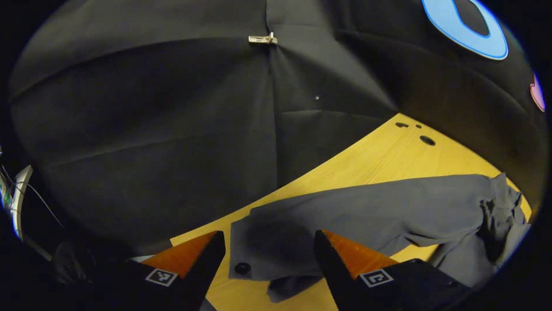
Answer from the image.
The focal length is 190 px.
[request] Looking at this photo, is the point at (x=133, y=80) or the point at (x=386, y=238) farther from where the picture was taken?
[reply] the point at (x=133, y=80)
[request] What is the distance between the camera and the point at (x=111, y=148)?
[reply] 401 mm
[request] The point at (x=418, y=196) further away than the point at (x=340, y=97)? True or false?
[reply] false
